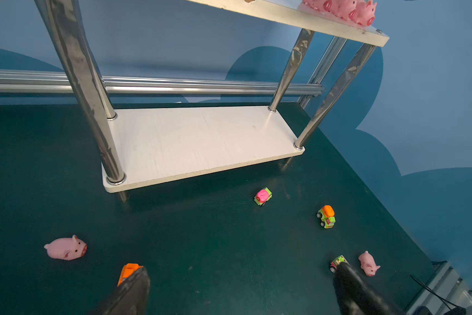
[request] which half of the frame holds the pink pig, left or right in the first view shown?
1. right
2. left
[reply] 2
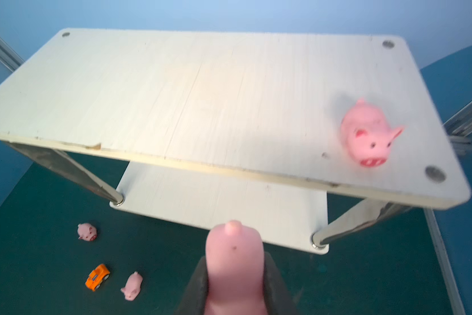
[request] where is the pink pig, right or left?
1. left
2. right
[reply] 2
